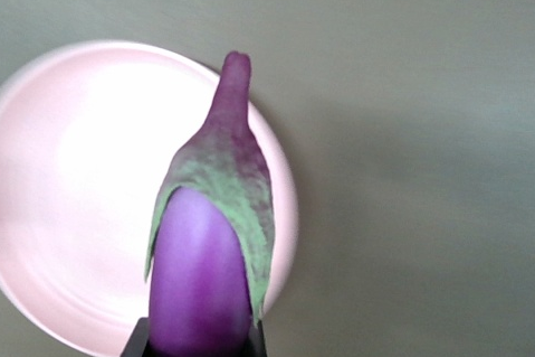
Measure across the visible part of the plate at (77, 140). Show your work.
Physical size ≈ 18.2 cm
Edge pixels: (31, 319), (115, 42)
Size in pixels = sqrt((115 - 31)^2 + (319 - 42)^2) = 289 px
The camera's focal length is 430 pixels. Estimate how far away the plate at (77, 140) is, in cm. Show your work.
Depth = focal length * physical size / size in pixels = 430 * 18.2 / 289 = 27.1 cm
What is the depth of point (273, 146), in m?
0.240
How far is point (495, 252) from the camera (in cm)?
25.9
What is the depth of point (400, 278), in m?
0.271
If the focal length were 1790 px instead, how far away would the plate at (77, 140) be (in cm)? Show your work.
Depth = focal length * physical size / size in pixels = 1790 * 18.2 / 289 = 112.7 cm
